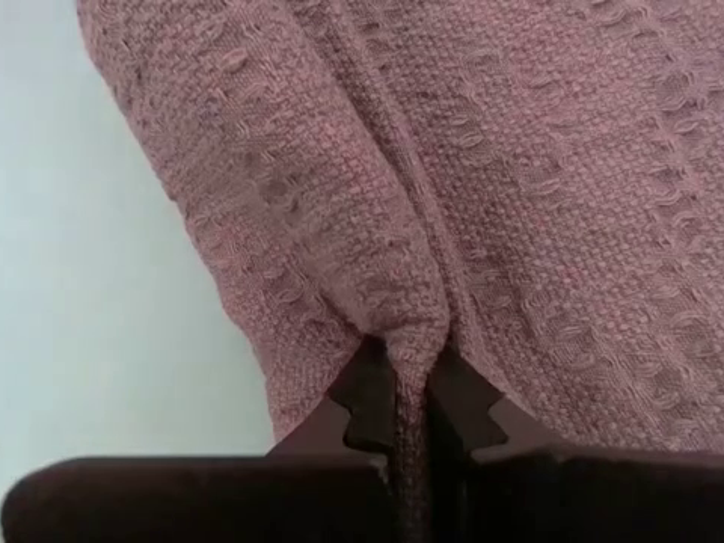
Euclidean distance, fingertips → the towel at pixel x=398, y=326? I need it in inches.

0.6 in

